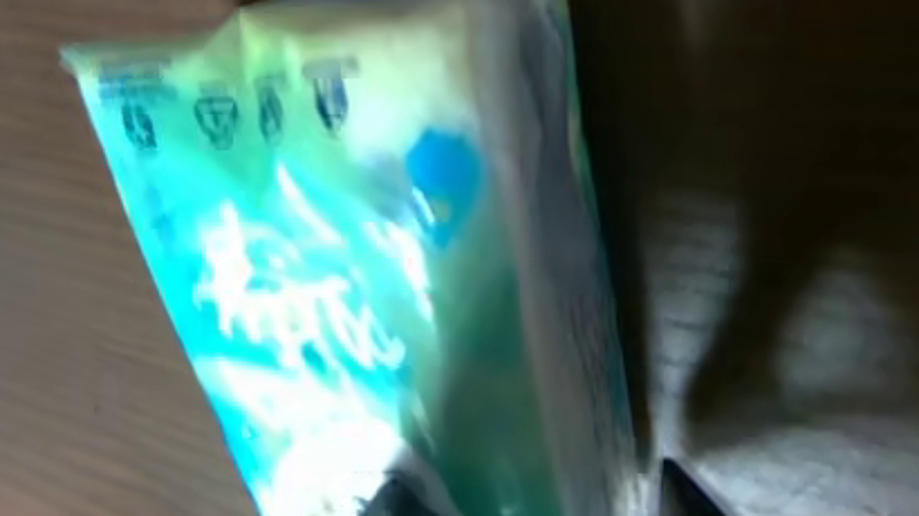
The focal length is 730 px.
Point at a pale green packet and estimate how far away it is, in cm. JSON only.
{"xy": [344, 144], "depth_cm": 6.8}
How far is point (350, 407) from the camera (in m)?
0.08
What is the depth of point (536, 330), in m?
0.07
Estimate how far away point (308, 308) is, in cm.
8.0
